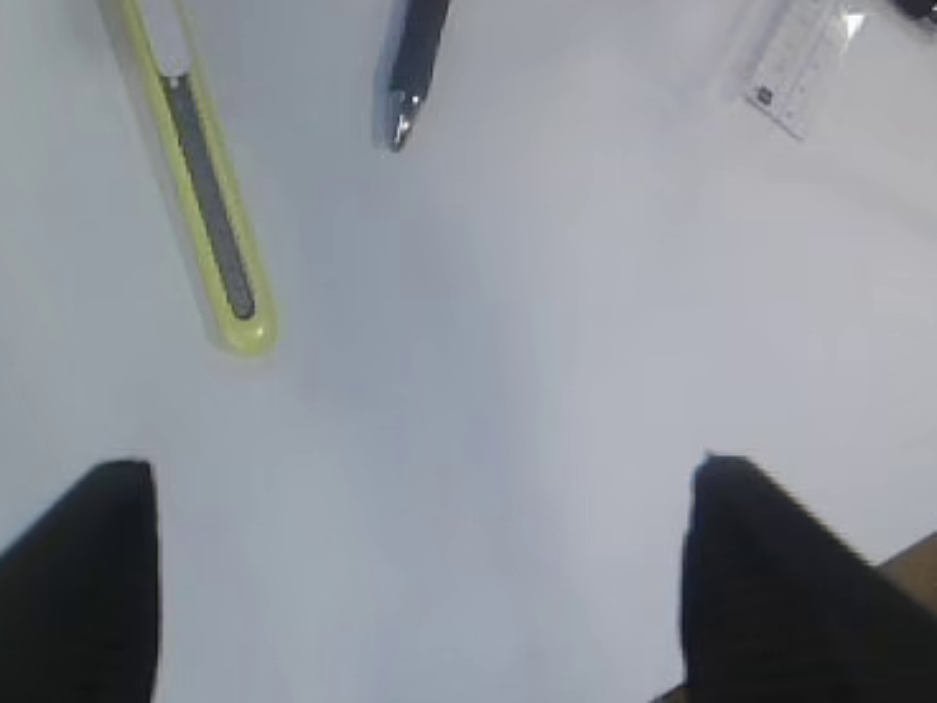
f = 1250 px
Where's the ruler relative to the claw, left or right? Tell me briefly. right
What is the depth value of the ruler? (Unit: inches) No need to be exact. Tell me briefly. Estimated at 16 inches.
